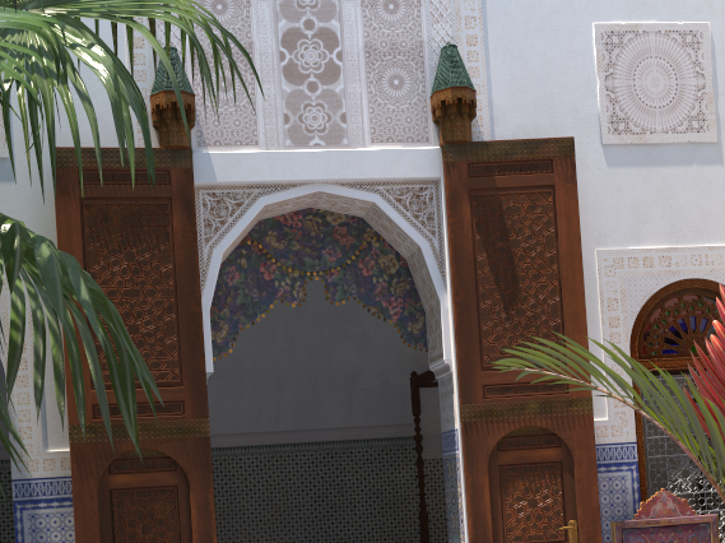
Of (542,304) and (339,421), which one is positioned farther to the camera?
(339,421)

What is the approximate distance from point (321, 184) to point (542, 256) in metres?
1.00

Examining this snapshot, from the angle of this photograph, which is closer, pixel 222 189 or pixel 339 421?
pixel 222 189

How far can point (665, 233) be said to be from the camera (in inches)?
205

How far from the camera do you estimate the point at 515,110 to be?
519 centimetres

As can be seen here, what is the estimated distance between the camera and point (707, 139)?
5.34m

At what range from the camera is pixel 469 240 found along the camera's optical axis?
4.94 meters

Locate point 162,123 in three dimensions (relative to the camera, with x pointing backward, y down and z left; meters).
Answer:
(-4.79, -0.61, 0.83)

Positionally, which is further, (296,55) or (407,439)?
(407,439)

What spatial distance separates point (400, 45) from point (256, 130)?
2.46ft

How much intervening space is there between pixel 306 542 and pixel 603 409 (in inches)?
118

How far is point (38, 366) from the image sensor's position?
12.7ft

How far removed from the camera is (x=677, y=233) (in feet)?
17.2

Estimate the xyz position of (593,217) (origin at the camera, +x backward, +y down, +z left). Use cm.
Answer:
(-516, -23, -102)

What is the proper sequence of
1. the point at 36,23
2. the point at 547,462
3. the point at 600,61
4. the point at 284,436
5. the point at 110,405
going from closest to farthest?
the point at 36,23, the point at 110,405, the point at 547,462, the point at 600,61, the point at 284,436

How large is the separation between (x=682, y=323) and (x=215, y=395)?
3356 mm

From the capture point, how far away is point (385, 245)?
17.2 ft

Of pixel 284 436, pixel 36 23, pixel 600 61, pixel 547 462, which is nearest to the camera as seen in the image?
pixel 36 23

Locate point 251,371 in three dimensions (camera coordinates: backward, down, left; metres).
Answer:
(-7.50, 0.67, 0.75)

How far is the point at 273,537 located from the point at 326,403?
98 centimetres

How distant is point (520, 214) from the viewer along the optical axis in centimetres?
500

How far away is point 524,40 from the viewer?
5.27 meters

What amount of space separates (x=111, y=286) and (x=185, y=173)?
22.4 inches
